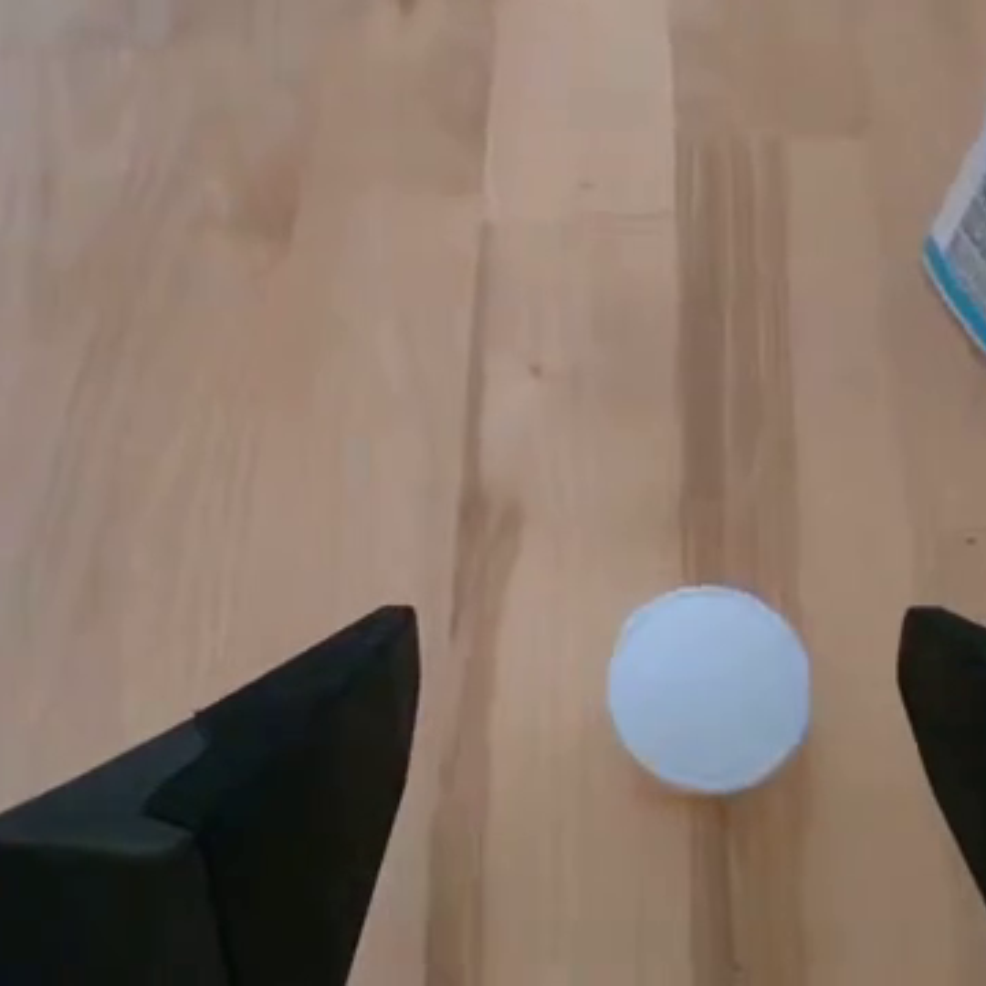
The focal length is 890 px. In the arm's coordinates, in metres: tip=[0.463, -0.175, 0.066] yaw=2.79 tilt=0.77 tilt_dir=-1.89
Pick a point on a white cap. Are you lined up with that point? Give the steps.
White cap: at (710, 688)
Where the gripper would land if lowered straight down: (655, 667)
Error right in the picture ≈ 0.006 m
Error up in the picture ≈ -0.003 m
Picture right, in the arm's axes = (cos(yaw), sin(yaw)) = (cos(2.79), sin(2.79)) = (-0.939, 0.344)
Picture up, in the arm's axes = (-sin(yaw), cos(yaw)) = (-0.344, -0.939)
Move = error right × picture right + error up × picture up = 0.006 × (-0.939, 0.344) + (-0.003) × (-0.344, -0.939) = (-0.005, 0.005) m
Target = tip + move = (0.463, -0.175) + (-0.005, 0.005) = (0.458, -0.170) m
Distance to move = √((-0.005)² + 0.005²) = 0.007 m
Lined up (within 0.02 m)? 0.007 < 0.02, so yes
